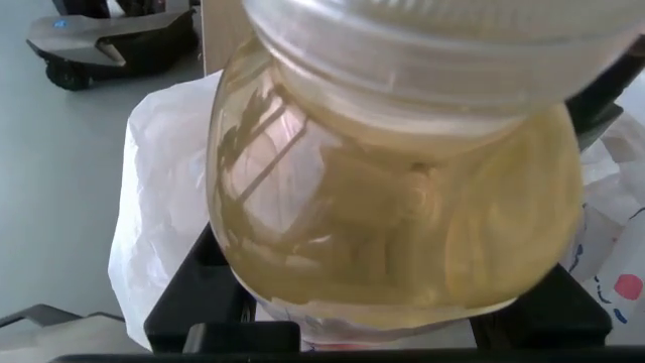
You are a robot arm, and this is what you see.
- If you measured from the camera, would the spot at column 103, row 307 or the spot at column 107, row 225 be closer?
- The spot at column 103, row 307, I think.
- Find the real distance, not the image one, between the spot at column 107, row 225 and the spot at column 103, row 307. I need it in m. A rough figure will do.
- They're about 0.24 m apart.
